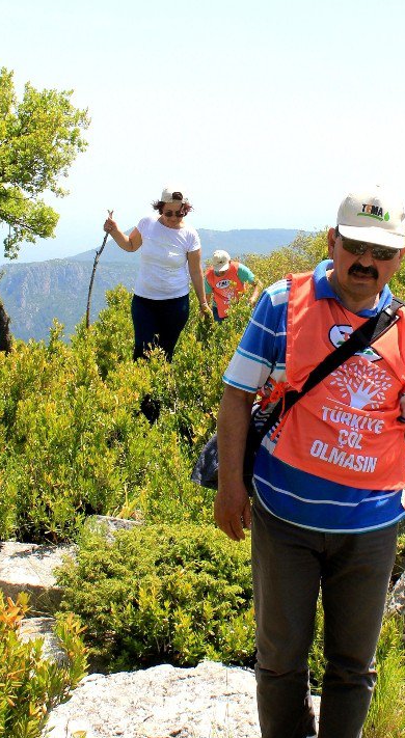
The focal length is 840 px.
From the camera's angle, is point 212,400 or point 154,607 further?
point 212,400

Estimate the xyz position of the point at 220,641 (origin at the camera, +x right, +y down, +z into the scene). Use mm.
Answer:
(78, 1173, 3624)

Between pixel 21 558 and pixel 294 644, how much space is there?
2415mm

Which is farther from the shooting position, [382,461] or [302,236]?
[302,236]

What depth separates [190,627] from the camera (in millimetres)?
3620

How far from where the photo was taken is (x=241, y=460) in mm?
2476

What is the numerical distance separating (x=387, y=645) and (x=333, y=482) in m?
1.39

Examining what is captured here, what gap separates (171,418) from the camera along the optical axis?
267 inches

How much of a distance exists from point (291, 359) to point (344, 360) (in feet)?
0.48

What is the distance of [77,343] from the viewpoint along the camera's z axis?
9.20 meters

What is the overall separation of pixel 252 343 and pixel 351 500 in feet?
1.73

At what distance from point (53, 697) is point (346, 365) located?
1.23m

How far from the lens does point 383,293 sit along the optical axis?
2.54m

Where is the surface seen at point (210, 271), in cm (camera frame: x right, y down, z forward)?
(9, -113, 975)

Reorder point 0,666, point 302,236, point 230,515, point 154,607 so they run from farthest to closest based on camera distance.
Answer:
1. point 302,236
2. point 154,607
3. point 230,515
4. point 0,666

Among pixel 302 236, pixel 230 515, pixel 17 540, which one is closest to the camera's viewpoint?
pixel 230 515

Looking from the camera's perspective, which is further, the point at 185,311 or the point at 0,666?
the point at 185,311

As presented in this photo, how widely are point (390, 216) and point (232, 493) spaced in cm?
91

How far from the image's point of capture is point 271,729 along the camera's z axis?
2594 mm

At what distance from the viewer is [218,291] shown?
31.3ft

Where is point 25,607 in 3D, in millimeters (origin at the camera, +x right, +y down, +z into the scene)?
(-505, 682, 2391)

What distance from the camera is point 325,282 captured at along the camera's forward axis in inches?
96.0

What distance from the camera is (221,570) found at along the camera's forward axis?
154 inches
